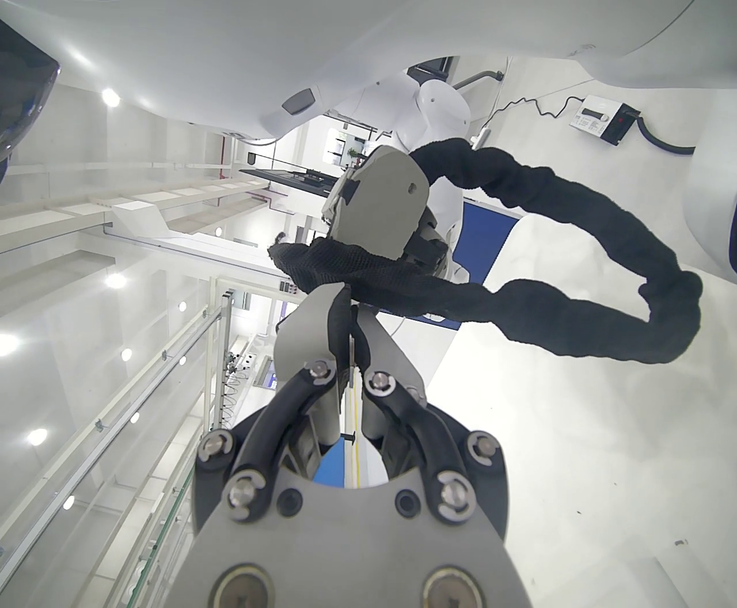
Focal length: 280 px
* **camera range to the key near (x=352, y=361) (m):** 0.12
* **sensor-to-point at (x=82, y=161) distance (m):** 3.62
* **depth of the point at (x=528, y=157) (m):** 1.51
* **greater camera distance (the point at (x=83, y=362), the point at (x=546, y=377)):** point at (x=83, y=362)
* **nearest pick (the point at (x=422, y=357), the point at (x=194, y=399)):** point at (x=422, y=357)
* **the point at (x=69, y=309) camera range (m):** 3.61
